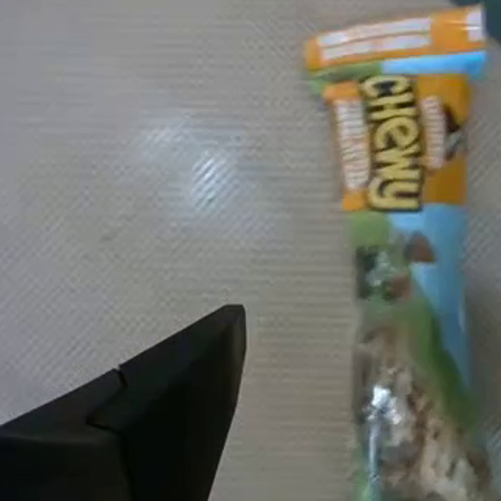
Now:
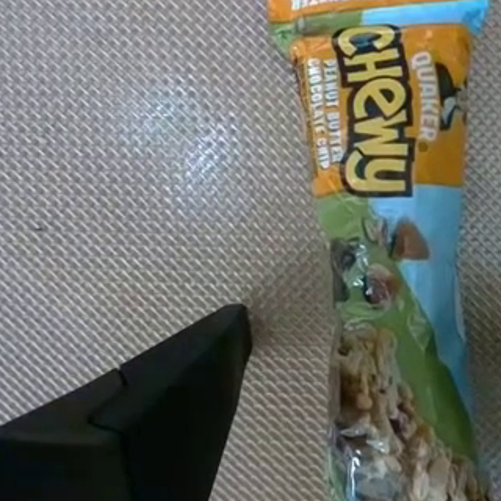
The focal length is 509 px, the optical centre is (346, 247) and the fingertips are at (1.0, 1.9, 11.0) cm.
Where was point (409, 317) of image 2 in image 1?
[420, 312]
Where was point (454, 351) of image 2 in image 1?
[457, 341]
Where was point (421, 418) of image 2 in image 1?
[430, 395]
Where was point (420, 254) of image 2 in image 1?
[430, 260]
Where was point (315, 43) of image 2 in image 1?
[344, 87]
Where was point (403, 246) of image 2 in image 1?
[415, 253]
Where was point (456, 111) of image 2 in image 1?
[458, 144]
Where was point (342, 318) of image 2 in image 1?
[363, 312]
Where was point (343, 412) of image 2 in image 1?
[365, 390]
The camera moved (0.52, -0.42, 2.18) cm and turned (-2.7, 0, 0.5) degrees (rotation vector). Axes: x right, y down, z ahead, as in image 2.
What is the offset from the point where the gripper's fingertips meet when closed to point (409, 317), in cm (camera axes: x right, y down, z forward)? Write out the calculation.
In image 1: (420, 312)
Lens distortion: small
Corrected for the turn = (420, 312) rotated by (2.7, 0, -0.5) degrees = (420, 287)
Disparity in y = 287 - 317 = -30 px
Pixels from centre = 287 - 247 = 40 px
Depth = (focal length * move down - pixels from centre * move ahead) / disparity = (509 * (-0.42) - 40 * 2.18) / (-30) = (-213.78 - 87.2) / (-30) = -300.98 / (-30) = 10.0 cm
Right of the camera = (x - centre x) * depth / focal length = (409 - 346) * 10.0 / 509 = 1.2 cm
Down from the camera = (y - centre y) * depth / focal length = (317 - 247) * 10.0 / 509 = 1.4 cm
Offset = (right, down, depth) - fingertips = (1.2, 1.4, 10.0) - (1.0, 1.9, 11.0) = (0.2, -0.5, -1.0) cm
Between the fingers? yes
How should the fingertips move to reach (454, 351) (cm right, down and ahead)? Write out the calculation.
In image 1: (457, 341)
Lens distortion: small
Corrected for the turn = (457, 341) rotated by (2.7, 0, -0.5) degrees = (457, 315)
Disparity in y = 315 - 351 = -36 px
Pixels from centre = 315 - 247 = 68 px
Depth = (focal length * move down - pixels from centre * move ahead) / disparity = (509 * (-0.42) - 68 * 2.18) / (-36) = (-213.78 - 148.24) / (-36) = -362.02 / (-36) = 10.1 cm
Right of the camera = (x - centre x) * depth / focal length = (454 - 346) * 10.1 / 509 = 2.1 cm
Down from the camera = (y - centre y) * depth / focal length = (351 - 247) * 10.1 / 509 = 2.1 cm
Offset = (right, down, depth) - fingertips = (2.1, 2.1, 10.1) - (1.0, 1.9, 11.0) = (1.1, 0.2, -0.9) cm
Between the fingers? yes
